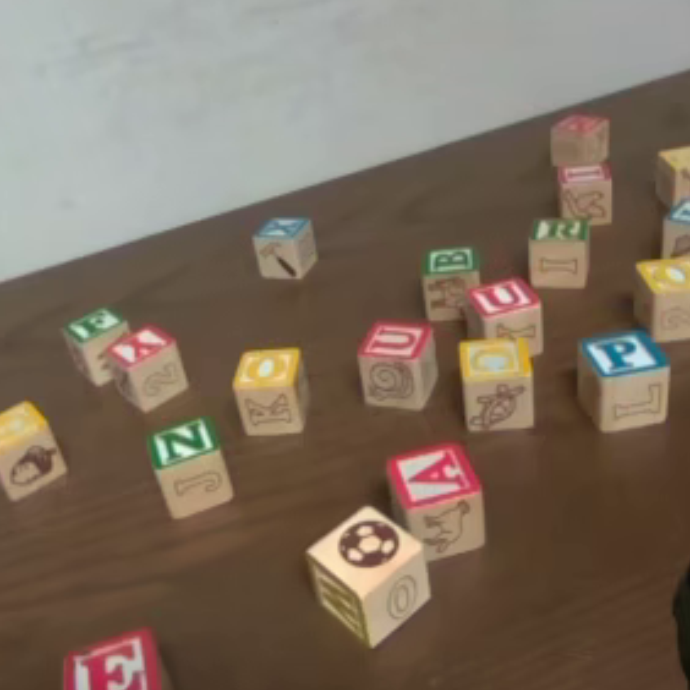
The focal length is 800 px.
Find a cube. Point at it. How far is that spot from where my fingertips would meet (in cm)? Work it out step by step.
Where the fingertips would meet: at (277, 590), depth ≈ 9.5 cm
Cube: at (368, 554), depth ≈ 27.7 cm
Forward = object depth - fingertip depth = 27.7 - 9.5 = 18.2 cm
Right of the fingertips ≈ 3.0 cm
Down from the fingertips ≈ 5.2 cm
Total distance = √(forward² + right² + down²) = √(18.2² + 3.0² + 5.2²) = 19.2 cm
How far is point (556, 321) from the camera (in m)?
0.425
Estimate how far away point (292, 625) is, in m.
0.294
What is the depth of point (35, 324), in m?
0.537
